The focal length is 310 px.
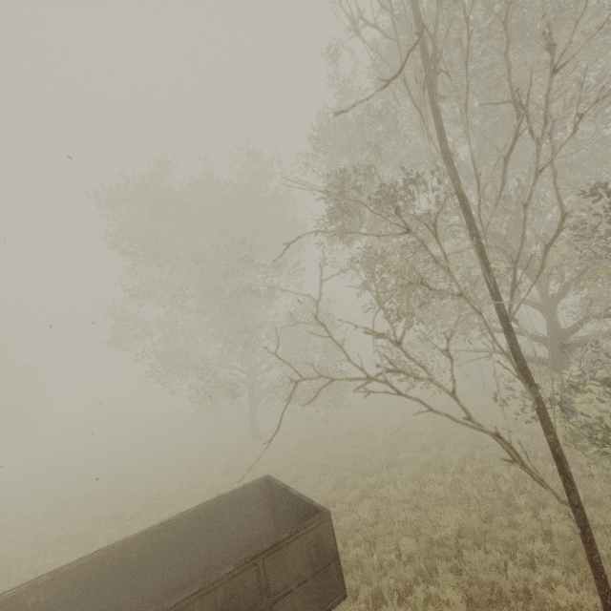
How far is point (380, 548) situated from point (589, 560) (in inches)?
176

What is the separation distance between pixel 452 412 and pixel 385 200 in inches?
523

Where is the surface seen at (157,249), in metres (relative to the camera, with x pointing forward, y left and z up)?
(15.20, 7.38, 2.78)

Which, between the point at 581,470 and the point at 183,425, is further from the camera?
the point at 183,425

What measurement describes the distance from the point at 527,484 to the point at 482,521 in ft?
5.51

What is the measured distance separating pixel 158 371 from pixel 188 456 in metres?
5.30

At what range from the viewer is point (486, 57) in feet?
24.5

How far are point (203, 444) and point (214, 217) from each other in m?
15.0

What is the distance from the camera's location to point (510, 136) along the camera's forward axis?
3117 mm

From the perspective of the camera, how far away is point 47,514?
1495cm

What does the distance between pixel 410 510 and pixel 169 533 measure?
6379 mm

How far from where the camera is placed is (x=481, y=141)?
10297 millimetres

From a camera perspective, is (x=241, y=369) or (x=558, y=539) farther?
(x=241, y=369)

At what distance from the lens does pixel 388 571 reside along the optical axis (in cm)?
679

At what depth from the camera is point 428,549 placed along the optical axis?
23.7 ft

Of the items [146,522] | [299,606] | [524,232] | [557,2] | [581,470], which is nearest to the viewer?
[524,232]

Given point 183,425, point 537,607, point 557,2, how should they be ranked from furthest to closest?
1. point 183,425
2. point 557,2
3. point 537,607

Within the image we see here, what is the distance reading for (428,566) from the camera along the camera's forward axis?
272 inches

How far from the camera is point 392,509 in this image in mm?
9133

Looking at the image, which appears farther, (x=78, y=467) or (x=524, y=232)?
(x=78, y=467)

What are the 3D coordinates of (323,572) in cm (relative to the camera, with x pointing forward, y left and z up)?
(538, -31, -470)

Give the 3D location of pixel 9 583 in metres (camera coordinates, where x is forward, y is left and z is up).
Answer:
(9.34, 9.07, -8.51)
